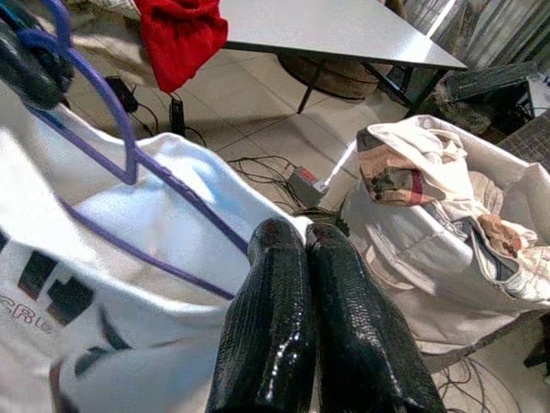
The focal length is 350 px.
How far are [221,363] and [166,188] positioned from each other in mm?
126

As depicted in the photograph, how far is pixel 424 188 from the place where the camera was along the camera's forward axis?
0.554 m

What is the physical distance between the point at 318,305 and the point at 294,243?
17 mm

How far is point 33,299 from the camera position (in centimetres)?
21.0

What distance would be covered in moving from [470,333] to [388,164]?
38.3cm

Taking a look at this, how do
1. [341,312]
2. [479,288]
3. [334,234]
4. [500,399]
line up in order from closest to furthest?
[341,312] < [334,234] < [479,288] < [500,399]

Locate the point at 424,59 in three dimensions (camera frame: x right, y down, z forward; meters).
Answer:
(0.503, -0.490, 1.165)

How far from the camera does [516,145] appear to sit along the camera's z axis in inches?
33.25

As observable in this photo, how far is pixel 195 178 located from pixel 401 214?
0.467 metres

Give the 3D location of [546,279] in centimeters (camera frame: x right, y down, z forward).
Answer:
(42.6, 11.6, 54.5)

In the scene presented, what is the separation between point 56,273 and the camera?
0.188 meters

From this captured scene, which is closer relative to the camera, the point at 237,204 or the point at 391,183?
the point at 237,204

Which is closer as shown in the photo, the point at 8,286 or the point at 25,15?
the point at 25,15

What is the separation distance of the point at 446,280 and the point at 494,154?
1.001 feet

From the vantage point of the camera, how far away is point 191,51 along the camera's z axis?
0.595m

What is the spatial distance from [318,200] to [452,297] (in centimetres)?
88.1

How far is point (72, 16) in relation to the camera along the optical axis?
488 mm

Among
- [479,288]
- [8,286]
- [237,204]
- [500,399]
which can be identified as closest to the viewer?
[237,204]

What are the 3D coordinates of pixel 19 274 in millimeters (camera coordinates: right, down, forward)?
(-145, 39, 195)

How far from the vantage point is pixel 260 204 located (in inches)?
5.37

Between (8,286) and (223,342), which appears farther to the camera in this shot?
(8,286)

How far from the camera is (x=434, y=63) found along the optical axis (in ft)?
3.958

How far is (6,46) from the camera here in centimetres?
14.4
